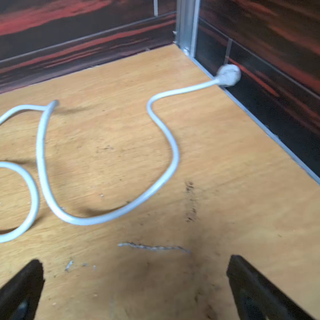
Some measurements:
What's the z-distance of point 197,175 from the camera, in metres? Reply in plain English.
In this image, the depth of point 197,175 is roughly 0.22m.

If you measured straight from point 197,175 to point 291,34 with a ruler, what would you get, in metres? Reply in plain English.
Taking depth into account, point 197,175 and point 291,34 are 0.18m apart.

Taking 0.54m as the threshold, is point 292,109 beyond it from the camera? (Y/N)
N

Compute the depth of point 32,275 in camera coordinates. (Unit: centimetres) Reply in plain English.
Point 32,275 has a depth from the camera of 8cm.

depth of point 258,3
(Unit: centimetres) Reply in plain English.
Seen from the camera, point 258,3 lies at a depth of 27cm.

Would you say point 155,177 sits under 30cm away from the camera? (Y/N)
Y

